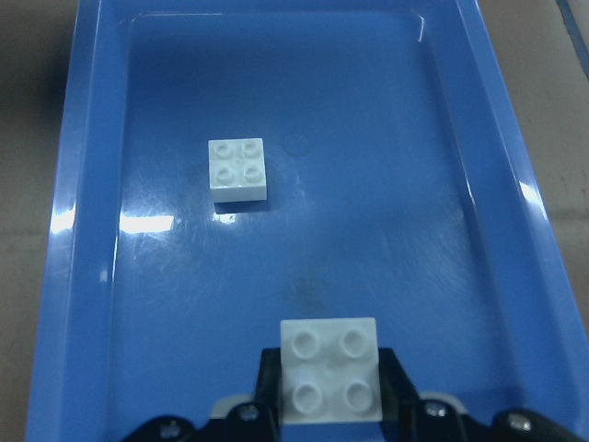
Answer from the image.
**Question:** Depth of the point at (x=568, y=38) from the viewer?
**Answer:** Approx. 33.6 cm.

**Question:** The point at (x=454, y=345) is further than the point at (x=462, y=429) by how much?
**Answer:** Approx. 13.4 cm.

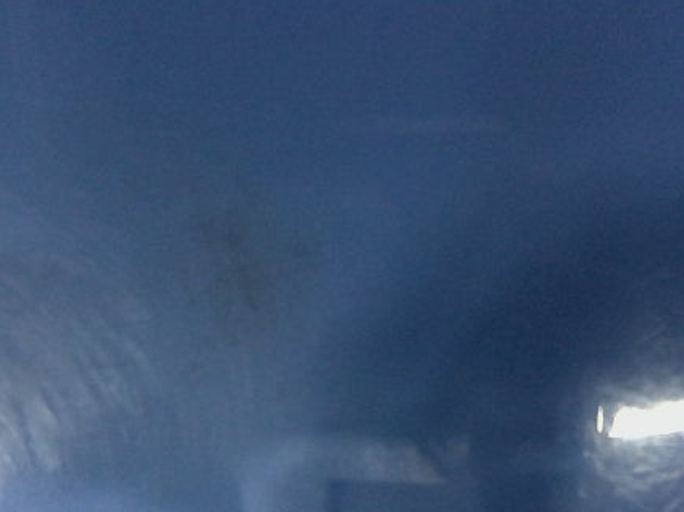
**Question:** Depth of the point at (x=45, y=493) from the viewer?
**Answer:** Approx. 16.0 cm.

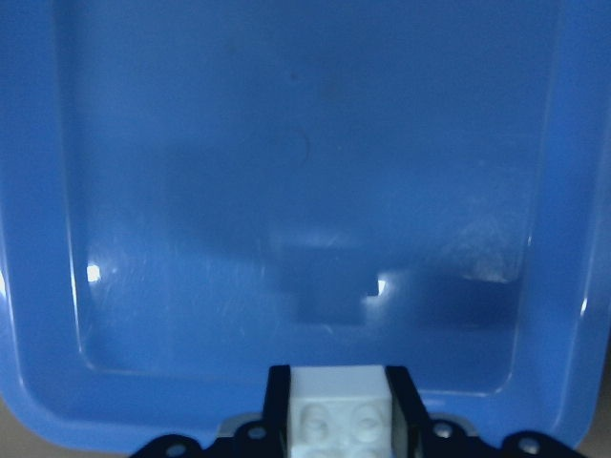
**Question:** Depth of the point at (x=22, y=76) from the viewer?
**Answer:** Approx. 18.4 cm.

